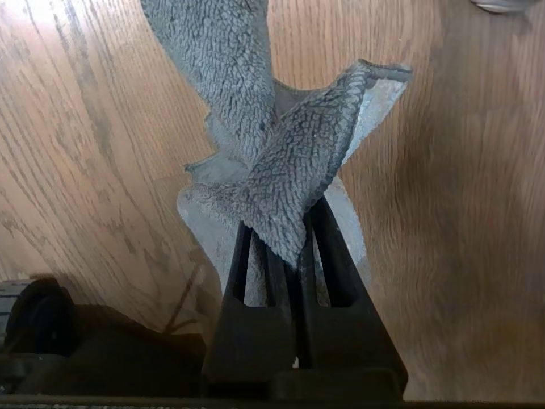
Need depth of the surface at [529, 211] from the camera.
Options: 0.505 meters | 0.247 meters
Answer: 0.505 meters
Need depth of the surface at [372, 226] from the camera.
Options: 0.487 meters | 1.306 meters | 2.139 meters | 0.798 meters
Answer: 0.487 meters
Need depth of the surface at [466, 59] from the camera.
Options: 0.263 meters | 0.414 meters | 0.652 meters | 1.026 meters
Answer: 0.414 meters
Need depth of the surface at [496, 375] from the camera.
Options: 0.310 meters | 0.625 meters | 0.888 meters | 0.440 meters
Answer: 0.625 meters
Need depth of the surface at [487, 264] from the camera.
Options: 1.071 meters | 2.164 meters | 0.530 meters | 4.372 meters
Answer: 0.530 meters
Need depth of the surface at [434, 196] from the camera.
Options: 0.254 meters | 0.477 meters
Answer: 0.477 meters
